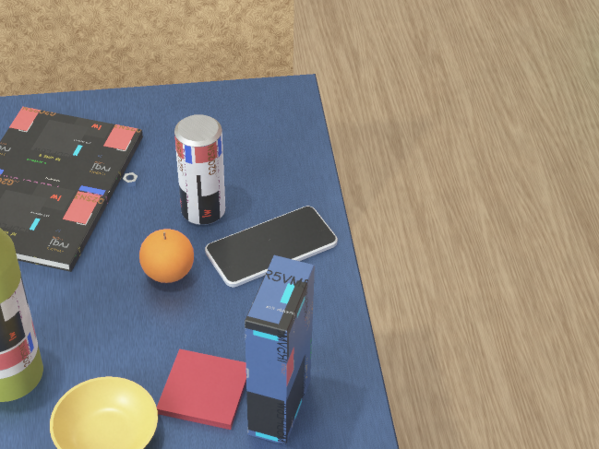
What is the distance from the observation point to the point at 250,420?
1170mm

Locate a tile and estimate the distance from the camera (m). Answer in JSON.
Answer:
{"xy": [203, 389], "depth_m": 1.217}

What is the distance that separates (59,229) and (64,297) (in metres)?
0.10

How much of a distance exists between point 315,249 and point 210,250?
0.396ft

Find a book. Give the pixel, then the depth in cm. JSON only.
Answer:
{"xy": [53, 183], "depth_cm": 141.9}

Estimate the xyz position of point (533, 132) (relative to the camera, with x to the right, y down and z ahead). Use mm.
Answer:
(562, -221, 2805)

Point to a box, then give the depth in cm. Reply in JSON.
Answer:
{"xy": [279, 348], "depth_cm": 107.0}

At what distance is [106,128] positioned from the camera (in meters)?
1.49

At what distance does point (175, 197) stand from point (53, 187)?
5.82 inches

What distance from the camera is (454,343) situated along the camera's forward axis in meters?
2.36

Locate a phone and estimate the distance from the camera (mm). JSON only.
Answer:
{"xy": [268, 241], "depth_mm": 1365}

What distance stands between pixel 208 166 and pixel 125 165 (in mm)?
174

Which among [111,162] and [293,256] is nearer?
[293,256]

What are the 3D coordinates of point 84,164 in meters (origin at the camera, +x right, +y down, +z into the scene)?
(-0.265, -0.074, 1.442)

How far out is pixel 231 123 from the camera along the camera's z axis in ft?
4.98

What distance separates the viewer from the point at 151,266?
4.248 feet

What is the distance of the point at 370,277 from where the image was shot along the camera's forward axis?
8.135 feet

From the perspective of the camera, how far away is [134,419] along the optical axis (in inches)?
47.04

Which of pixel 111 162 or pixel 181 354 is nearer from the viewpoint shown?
pixel 181 354

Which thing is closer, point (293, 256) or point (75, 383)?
point (75, 383)

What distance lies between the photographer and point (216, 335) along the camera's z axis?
1.28 metres
